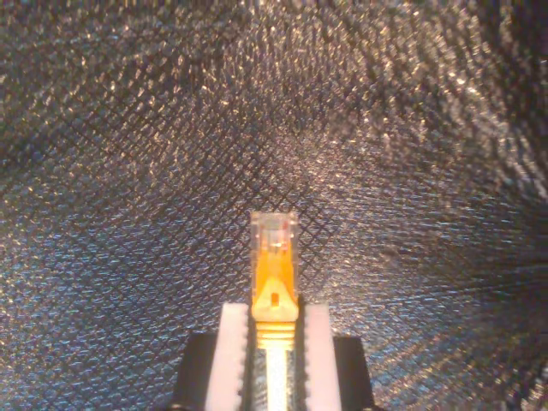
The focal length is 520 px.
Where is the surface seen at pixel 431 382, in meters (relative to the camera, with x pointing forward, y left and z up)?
(0.374, -0.108, -0.128)

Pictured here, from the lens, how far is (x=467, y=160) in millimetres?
380

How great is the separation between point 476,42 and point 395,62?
0.196ft

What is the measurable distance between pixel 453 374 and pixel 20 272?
0.317 m

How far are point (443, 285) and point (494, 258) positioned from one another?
42mm

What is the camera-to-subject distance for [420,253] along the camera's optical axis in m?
0.379

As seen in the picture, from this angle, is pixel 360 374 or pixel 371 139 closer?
pixel 360 374

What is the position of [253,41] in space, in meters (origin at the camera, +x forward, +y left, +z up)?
(0.373, 0.019, 0.115)

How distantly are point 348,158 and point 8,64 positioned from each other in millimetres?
249

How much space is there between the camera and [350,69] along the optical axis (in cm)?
37.5

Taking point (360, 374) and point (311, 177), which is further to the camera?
point (311, 177)

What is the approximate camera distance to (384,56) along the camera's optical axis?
0.375 meters

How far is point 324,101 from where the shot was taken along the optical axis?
1.234ft

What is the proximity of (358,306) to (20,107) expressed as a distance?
27.9 centimetres

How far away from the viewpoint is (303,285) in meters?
0.376

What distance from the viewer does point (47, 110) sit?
14.65 inches

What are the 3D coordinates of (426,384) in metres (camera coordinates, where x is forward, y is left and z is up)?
(0.374, -0.104, -0.129)

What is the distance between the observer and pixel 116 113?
37.2 cm

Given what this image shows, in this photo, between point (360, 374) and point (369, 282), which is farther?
point (369, 282)

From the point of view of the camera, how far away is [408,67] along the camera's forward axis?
376 mm

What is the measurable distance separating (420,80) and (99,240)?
0.842 ft
